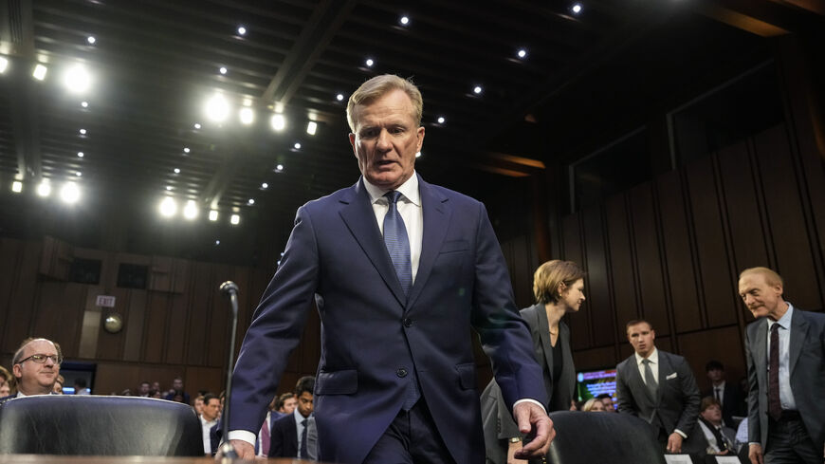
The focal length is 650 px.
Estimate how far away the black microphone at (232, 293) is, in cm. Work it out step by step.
Opposite edges: (228, 280), (227, 463)
Physical size parallel to the image plane ≈ 33.1 cm
Size in pixels = sqrt((228 - 227)^2 + (463 - 280)^2) = 183 px
Distance from the camera = focal length * physical size / size in pixels = 650 * 33.1 / 183 = 117.6 cm
